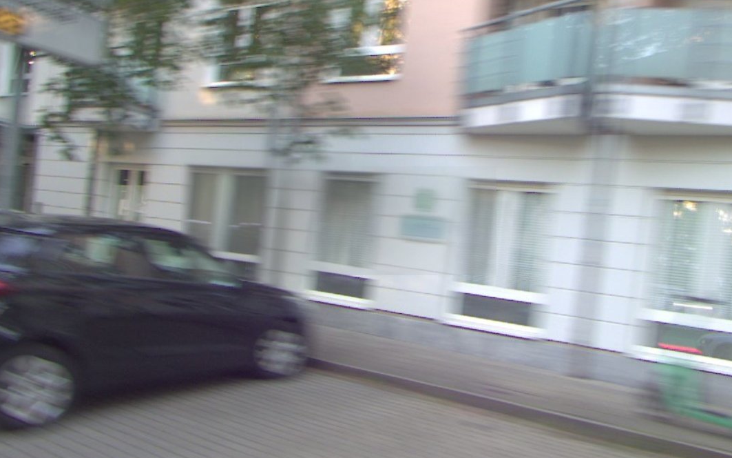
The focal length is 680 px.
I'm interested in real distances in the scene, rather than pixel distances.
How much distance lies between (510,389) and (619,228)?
8.34ft

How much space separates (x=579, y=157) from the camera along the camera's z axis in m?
8.52

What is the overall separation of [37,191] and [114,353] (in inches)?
500

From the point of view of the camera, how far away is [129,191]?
1481cm

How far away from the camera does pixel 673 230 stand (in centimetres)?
793

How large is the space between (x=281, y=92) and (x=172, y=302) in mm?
3454

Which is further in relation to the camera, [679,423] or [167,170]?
[167,170]

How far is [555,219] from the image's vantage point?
8661 millimetres

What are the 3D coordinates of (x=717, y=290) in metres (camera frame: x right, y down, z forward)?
(4.10, 0.68, 7.46)

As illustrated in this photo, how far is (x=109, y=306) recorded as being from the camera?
17.8 ft

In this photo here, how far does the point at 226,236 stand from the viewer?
12.9m

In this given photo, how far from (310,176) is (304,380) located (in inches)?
189

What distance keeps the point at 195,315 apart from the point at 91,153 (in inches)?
416

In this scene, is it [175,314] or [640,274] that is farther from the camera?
[640,274]

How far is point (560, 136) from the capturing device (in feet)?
28.6

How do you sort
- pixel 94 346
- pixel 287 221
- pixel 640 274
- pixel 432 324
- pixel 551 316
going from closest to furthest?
pixel 94 346 → pixel 640 274 → pixel 551 316 → pixel 432 324 → pixel 287 221

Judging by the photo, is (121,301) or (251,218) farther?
(251,218)

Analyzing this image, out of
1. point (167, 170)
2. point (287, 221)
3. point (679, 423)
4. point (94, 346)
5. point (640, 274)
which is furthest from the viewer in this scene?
point (167, 170)

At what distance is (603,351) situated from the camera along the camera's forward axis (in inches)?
318

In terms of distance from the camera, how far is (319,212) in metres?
11.5

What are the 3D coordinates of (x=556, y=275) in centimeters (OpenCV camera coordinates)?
(247, 57, 855)

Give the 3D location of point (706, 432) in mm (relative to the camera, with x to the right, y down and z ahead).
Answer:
(3024, 1731, 5622)

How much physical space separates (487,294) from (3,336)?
6124 millimetres
